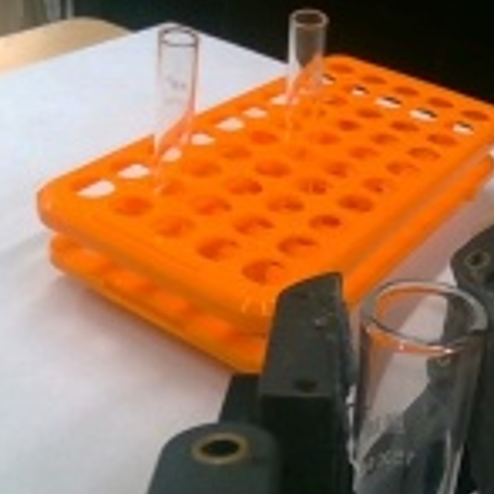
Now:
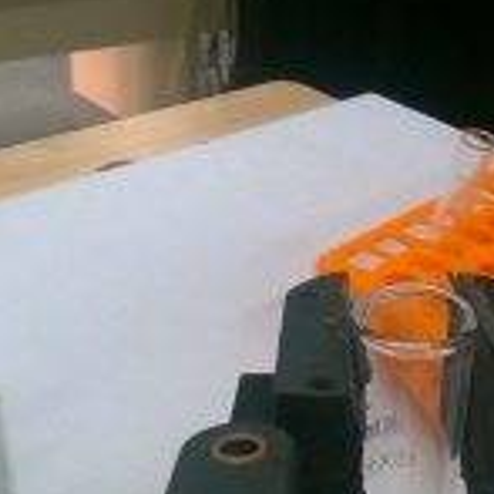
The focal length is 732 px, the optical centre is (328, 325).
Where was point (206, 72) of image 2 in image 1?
hidden
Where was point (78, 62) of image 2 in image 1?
out of view
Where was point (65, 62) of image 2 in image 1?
out of view
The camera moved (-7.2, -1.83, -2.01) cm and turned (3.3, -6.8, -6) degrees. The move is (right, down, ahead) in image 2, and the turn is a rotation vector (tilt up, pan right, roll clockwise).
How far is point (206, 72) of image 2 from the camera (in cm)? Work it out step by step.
In image 1: hidden, so can't triangulate
Depth ≈ 191.0 cm
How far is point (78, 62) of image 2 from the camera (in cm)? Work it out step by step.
In image 1: out of view, so can't triangulate
Depth ≈ 220.9 cm
